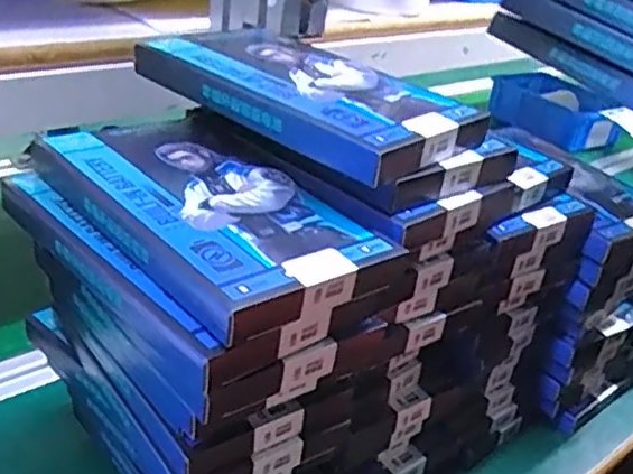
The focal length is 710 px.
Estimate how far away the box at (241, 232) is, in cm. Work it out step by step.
Opposite edges: (29, 151), (408, 265)
Actual size ≈ 18.4 cm
Apparent size = √((408 - 29)² + (265 - 151)²) = 396 px
Depth = focal length · actual size / apparent size = 710 · 18.4 / 396 = 33.0 cm
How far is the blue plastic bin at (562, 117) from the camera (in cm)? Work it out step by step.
Opposite edges: (492, 85), (618, 136)
Actual size ≈ 21.8 cm
Apparent size = √((618 - 492)² + (136 - 85)²) = 136 px
Depth = focal length · actual size / apparent size = 710 · 21.8 / 136 = 113.8 cm
